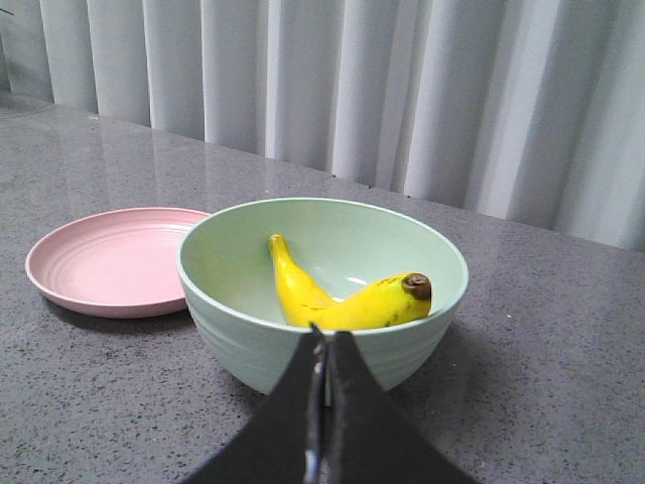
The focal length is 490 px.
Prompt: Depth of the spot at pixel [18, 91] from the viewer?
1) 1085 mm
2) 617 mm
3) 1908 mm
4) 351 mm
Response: 1

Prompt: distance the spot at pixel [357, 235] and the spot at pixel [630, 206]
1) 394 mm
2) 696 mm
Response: 1

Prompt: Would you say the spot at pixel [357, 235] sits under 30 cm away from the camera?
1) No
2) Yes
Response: 1

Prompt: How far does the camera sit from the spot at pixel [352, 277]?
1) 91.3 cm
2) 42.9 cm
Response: 2

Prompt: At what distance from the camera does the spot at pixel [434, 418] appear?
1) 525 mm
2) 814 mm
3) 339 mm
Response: 3

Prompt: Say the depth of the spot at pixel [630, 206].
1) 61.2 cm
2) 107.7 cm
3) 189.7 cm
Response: 1

